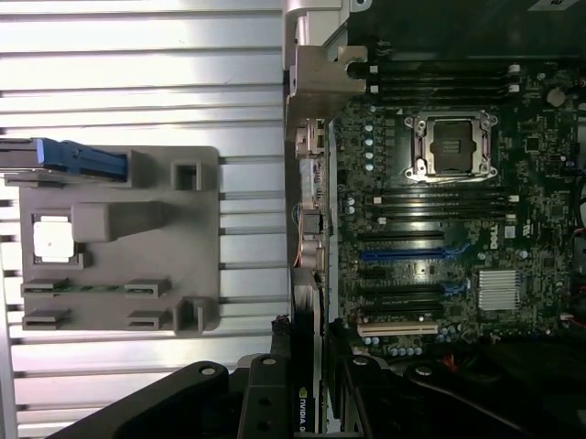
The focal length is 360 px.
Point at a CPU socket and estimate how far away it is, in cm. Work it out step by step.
Pixel: (452, 139)
Edge pixels: (413, 147), (490, 147)
Size in pixels = 490 - 413 = 77 px
Real size ≈ 8.4 cm
Distance from the camera = focal length × real size / size in pixels = 360 × 8.4 / 77 = 39.3 cm
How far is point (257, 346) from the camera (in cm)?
42.1
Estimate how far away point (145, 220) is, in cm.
35.1
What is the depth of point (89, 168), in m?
0.297
